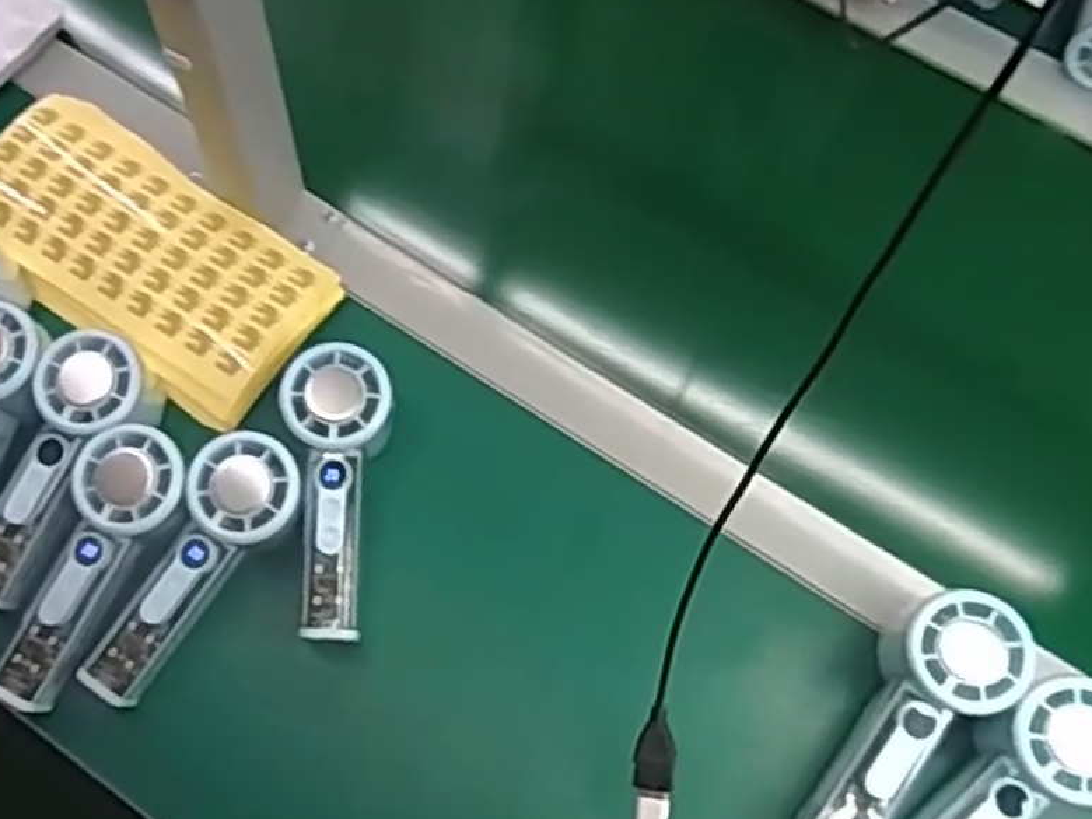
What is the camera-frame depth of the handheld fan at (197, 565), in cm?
57.2
